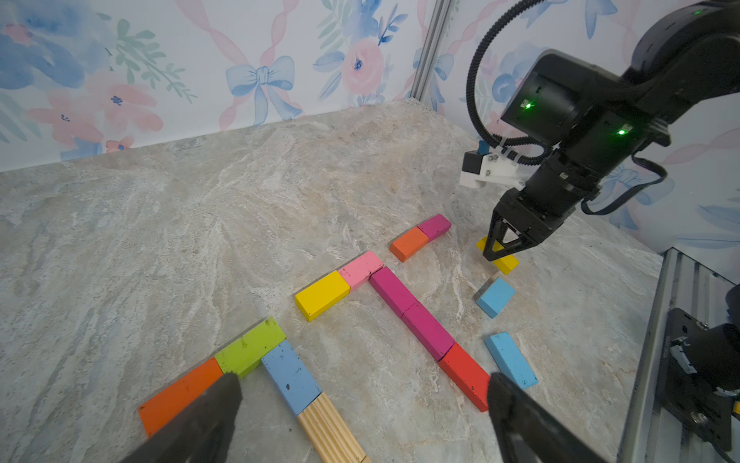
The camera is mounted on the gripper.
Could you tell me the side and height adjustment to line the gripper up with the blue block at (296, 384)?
Left: 2.5 inches, then down: 5.4 inches.
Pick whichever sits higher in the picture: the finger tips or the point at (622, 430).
The finger tips.
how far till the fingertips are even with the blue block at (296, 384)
3.7 inches.
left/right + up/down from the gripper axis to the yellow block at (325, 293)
Left: 1.9 inches, then down: 4.3 inches.
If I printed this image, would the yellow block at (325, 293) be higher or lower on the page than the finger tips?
Higher.
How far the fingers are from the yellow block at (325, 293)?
8.6 inches.
